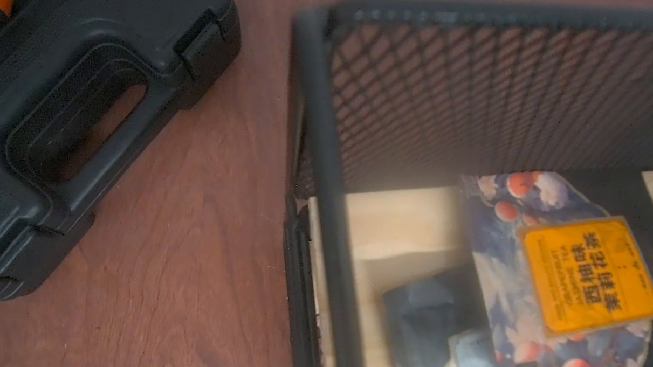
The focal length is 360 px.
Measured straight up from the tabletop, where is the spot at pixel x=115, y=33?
Approx. 7.1 centimeters
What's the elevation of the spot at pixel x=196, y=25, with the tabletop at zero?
Approx. 6.7 centimeters
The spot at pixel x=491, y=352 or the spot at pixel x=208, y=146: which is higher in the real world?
The spot at pixel x=491, y=352
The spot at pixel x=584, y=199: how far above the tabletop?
Approx. 16.2 centimeters
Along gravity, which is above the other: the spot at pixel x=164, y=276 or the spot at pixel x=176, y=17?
The spot at pixel x=176, y=17
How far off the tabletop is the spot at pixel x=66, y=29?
Approx. 7.2 centimeters
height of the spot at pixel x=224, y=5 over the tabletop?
Approx. 6.5 centimeters
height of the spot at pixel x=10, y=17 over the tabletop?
Approx. 7.3 centimeters
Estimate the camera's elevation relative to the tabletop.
Approx. 29.7 centimeters
